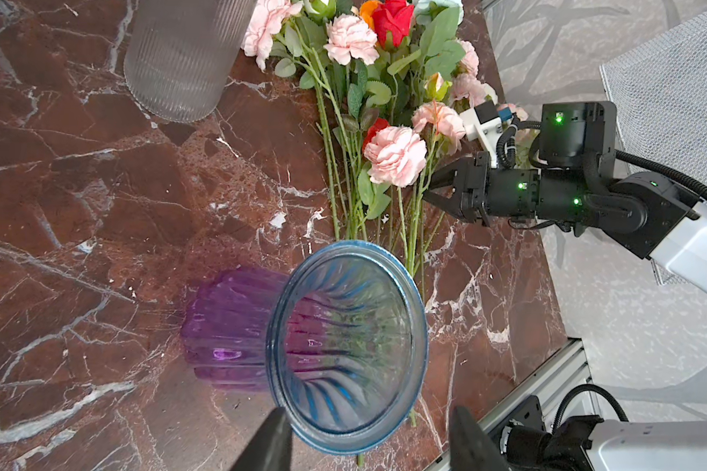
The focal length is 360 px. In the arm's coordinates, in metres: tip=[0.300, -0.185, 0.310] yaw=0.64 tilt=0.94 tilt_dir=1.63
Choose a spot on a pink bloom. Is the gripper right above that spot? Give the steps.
Pink bloom: at (395, 151)
Spot straight below the gripper: (166, 360)
Error right in the image ~ 0.189 m
Error up in the image ~ 0.207 m
Image right, in the arm's axes = (cos(yaw), sin(yaw)) = (cos(0.64), sin(0.64)) = (0.802, 0.597)
Image up, in the arm's axes = (-sin(yaw), cos(yaw)) = (-0.597, 0.802)
Move = error right * image right + error up * image up = 0.189 * (0.802, 0.597) + 0.207 * (-0.597, 0.802) = (0.028, 0.279) m
Goal = tip + move = (0.300, -0.185) + (0.028, 0.279) = (0.328, 0.094) m
Distance to move = sqrt(0.028**2 + 0.279**2) = 0.280 m
Lined up (within 0.02 m)? 0.280 >= 0.02, so no
